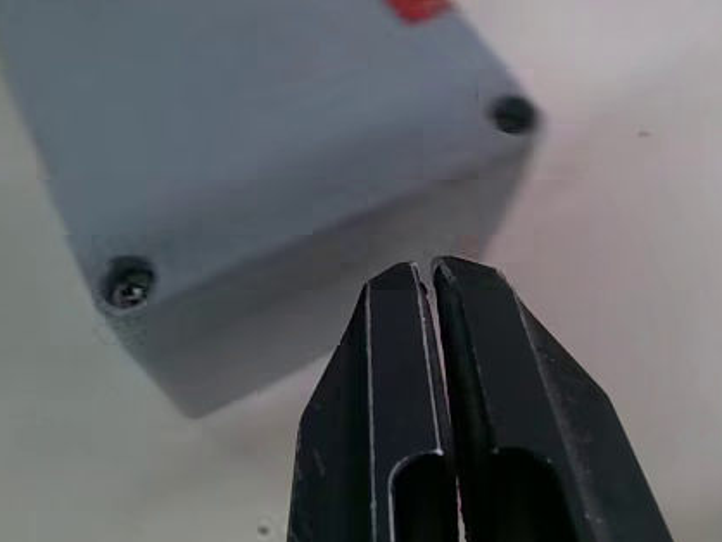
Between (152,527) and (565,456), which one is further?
(152,527)

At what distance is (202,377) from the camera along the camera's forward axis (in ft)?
0.352

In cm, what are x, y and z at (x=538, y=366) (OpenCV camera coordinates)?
(1.9, 1.0, 7.3)

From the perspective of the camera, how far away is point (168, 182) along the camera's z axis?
85 millimetres

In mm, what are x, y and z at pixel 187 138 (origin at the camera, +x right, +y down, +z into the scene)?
(-22, -17, 88)

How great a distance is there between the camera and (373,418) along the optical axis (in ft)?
0.227

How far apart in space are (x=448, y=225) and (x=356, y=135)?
0.021 metres

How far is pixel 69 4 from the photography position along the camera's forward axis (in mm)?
99

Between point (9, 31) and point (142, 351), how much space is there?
0.050 m

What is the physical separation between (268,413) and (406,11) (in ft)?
0.251

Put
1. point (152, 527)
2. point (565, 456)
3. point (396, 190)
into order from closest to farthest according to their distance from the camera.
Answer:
point (565, 456), point (396, 190), point (152, 527)

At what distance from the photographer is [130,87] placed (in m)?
0.092

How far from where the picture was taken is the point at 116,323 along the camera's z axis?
8.1cm

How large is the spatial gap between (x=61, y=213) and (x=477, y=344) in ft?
0.175

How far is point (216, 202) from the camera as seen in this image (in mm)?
84

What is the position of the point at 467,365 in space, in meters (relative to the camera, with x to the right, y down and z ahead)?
(0.012, 0.011, 0.076)

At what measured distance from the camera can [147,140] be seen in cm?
8.8

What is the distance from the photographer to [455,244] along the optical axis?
109 millimetres

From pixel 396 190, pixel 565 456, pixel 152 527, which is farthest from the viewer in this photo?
pixel 152 527

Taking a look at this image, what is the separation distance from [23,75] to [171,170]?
28 millimetres

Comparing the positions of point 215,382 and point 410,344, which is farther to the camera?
point 215,382

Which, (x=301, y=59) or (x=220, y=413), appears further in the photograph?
(x=220, y=413)
